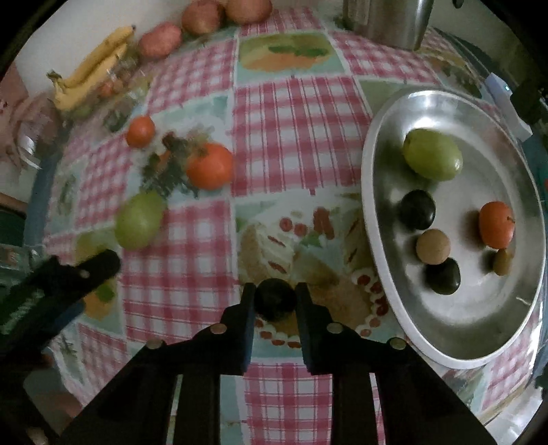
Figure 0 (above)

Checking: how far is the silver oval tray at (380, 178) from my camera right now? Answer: 121 mm, roughly.
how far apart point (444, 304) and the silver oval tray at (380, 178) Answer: About 108 mm, straight-line.
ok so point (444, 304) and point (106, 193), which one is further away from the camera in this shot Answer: Farther: point (106, 193)
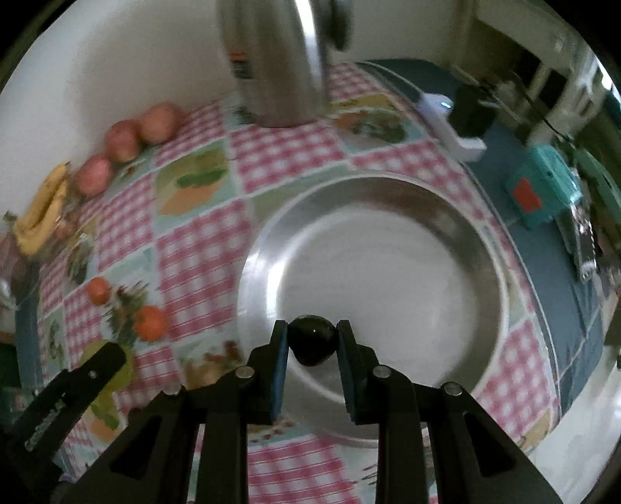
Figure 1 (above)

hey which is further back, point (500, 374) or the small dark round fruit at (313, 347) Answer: I'd go with point (500, 374).
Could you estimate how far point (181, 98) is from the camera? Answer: It's roughly 288 mm from the lens.
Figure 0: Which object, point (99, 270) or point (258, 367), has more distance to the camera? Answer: It's point (258, 367).
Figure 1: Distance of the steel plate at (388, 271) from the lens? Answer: The depth is 207 mm.
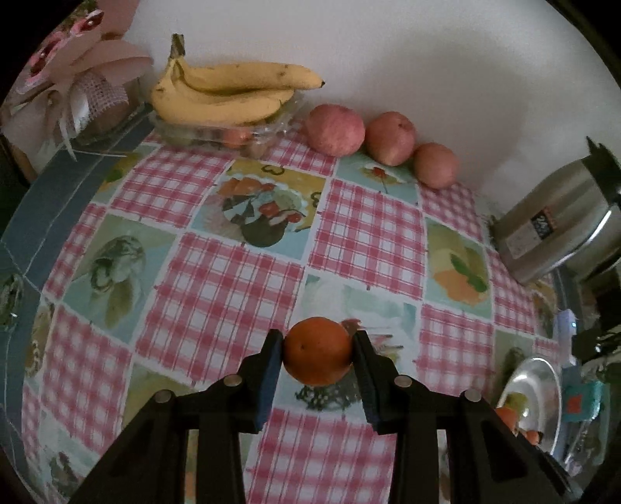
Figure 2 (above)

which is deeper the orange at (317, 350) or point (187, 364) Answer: The farther one is point (187, 364).
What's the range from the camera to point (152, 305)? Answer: It's 171 mm away.
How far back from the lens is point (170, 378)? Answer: That's 151 mm.
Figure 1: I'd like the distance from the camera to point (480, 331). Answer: 167 mm.
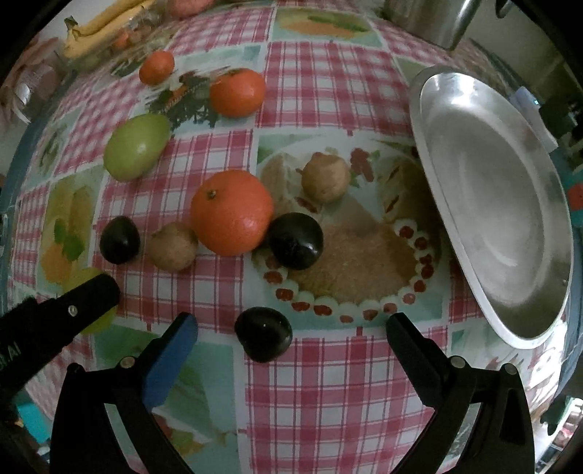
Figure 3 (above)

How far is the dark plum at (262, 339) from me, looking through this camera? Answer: Estimated at 91 mm.
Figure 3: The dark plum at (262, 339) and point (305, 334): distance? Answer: My estimate is 27 mm.
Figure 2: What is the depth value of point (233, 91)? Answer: Around 218 mm.
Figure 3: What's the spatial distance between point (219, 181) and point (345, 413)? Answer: It comes to 136 mm.
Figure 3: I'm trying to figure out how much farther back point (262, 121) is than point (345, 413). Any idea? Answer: Just about 29 mm.
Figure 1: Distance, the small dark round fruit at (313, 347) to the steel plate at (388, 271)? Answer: It comes to 122 mm.
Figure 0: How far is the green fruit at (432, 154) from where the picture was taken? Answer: The camera is 104 mm from the green fruit at (432, 154).
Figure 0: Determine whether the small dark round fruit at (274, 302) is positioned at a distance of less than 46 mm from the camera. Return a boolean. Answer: False
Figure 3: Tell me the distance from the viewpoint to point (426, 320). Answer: Approximately 109 mm.
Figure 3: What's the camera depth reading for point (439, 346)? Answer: Approximately 105 mm.
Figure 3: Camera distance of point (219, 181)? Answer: Maybe 89 mm.
